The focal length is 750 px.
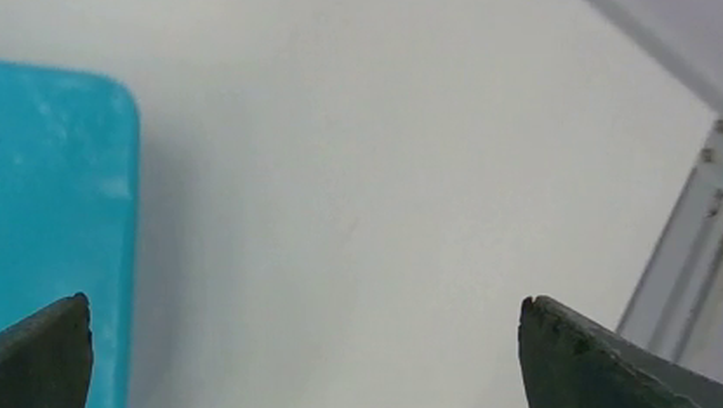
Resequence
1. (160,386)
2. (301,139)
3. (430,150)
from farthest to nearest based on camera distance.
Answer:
(430,150) → (301,139) → (160,386)

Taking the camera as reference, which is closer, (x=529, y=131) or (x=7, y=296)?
(x=7, y=296)

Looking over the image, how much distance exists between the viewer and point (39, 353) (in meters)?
0.115

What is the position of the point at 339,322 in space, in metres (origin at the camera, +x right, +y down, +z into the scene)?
(-0.013, 0.064, 0.406)

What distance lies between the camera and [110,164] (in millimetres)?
319

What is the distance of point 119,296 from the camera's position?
1.004ft

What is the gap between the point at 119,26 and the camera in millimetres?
405

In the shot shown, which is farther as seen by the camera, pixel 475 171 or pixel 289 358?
pixel 475 171

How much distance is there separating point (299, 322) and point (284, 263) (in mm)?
33

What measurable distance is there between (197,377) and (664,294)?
0.318 m

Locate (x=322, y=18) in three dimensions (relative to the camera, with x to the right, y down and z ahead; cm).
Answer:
(-2.4, -11.2, 45.5)

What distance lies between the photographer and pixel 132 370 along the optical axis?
1.180 feet

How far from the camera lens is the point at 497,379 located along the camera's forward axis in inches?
17.04

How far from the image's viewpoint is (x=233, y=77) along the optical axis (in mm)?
423

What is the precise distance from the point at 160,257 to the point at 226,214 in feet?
0.140

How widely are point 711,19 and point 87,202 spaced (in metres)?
0.446

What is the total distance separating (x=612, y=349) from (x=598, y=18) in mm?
471

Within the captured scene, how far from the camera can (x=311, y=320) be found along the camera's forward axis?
1.315ft

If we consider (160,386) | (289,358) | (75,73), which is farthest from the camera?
(289,358)

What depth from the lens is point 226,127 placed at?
41.3cm

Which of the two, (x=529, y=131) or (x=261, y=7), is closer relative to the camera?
(x=261, y=7)

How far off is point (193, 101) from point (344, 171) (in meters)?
0.093

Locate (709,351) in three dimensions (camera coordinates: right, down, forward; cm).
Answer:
(23.9, 10.2, 53.0)
